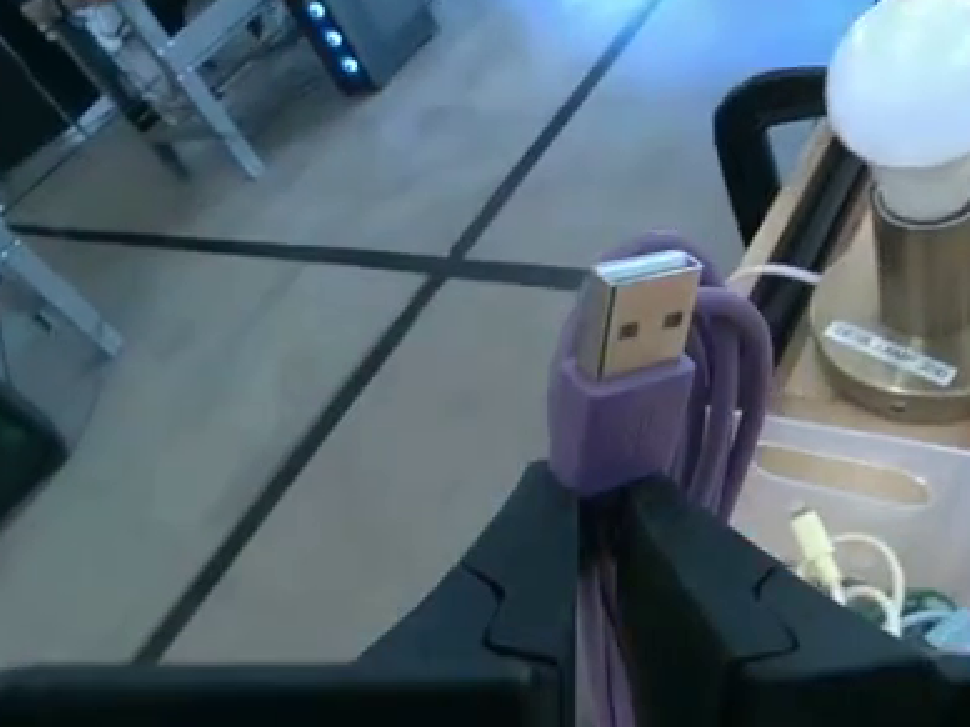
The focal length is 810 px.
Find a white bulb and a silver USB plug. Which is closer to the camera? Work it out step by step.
White bulb: pixel (931, 56), depth ≈ 24.6 cm
Silver USB plug: pixel (636, 298), depth ≈ 8.7 cm
Compare the depths: 8.7 < 24.6
Closer to the camera: silver USB plug
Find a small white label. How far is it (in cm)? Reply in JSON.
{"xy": [848, 333], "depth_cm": 34.1}
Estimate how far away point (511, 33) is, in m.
3.175
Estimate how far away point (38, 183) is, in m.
4.741
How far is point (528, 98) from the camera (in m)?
2.716
